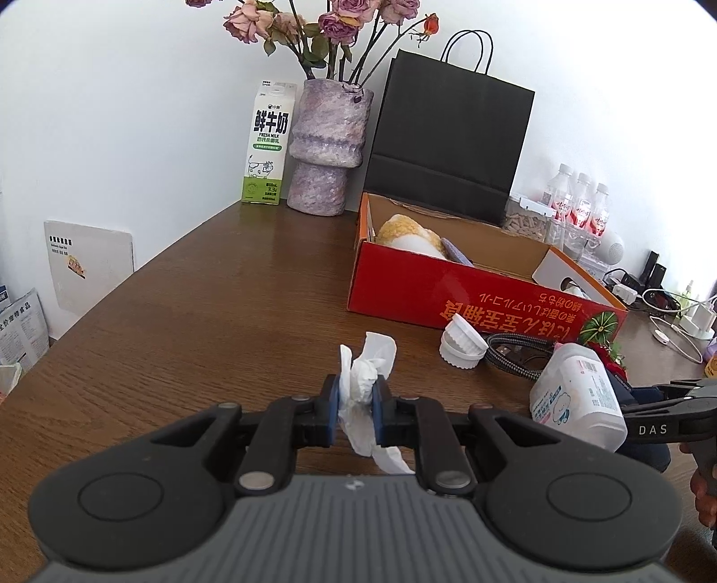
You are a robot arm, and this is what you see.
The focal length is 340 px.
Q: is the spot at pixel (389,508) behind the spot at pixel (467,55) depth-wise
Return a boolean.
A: false
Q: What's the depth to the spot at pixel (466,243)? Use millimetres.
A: Close to 503 mm.
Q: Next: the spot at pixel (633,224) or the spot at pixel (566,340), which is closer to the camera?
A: The spot at pixel (566,340), it seems.
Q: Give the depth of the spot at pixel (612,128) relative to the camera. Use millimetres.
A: That's 534 mm.
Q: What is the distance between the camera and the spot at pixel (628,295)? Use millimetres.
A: It's 566 mm away.
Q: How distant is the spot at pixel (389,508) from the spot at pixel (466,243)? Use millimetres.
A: My estimate is 498 mm.
